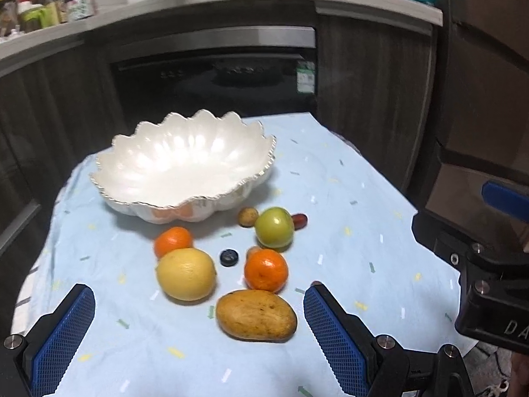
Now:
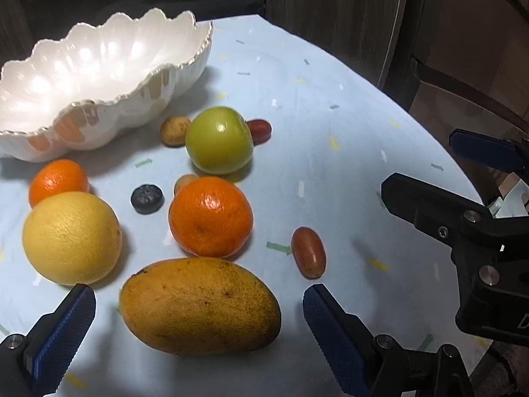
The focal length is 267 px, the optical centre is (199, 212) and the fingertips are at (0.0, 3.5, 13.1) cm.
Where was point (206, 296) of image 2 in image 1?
[261, 306]
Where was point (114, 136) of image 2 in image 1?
[209, 215]
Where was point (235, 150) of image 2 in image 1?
[283, 235]
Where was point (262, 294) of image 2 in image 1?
[288, 309]
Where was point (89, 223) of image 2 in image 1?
[204, 267]
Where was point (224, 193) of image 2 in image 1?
[275, 258]
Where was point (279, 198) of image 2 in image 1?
[306, 264]
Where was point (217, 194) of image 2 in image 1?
[271, 258]
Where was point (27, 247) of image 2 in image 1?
[161, 276]
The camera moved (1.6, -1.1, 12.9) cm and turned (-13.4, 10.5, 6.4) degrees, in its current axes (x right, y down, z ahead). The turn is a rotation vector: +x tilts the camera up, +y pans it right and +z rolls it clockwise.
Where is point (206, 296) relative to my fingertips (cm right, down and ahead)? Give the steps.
In image 1: (261, 306)
Lens distortion: too large to triangulate
Depth ≈ 11.0 cm
Right of the camera = (x - centre x) · depth / focal length = (206 - 199) · 11.0 / 267 = 0.3 cm
Down from the camera = (y - centre y) · depth / focal length = (296 - 212) · 11.0 / 267 = 3.5 cm
From the fingertips = (right, down, depth) - fingertips = (0.3, 3.5, 11.0) - (0.0, 3.5, 13.1) = (0.3, 0.0, -2.1) cm
Between the fingers? yes
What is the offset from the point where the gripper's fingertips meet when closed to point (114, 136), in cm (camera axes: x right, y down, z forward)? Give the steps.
In image 1: (209, 215)
Lens distortion: too large to triangulate
Depth ≈ 19.9 cm
Right of the camera ≈ -6.8 cm
Down from the camera ≈ -6.1 cm
From the fingertips = (right, down, depth) - fingertips = (-6.8, -6.1, 19.9) - (0.0, 3.5, 13.1) = (-6.8, -9.6, 6.8) cm
Between the fingers? no
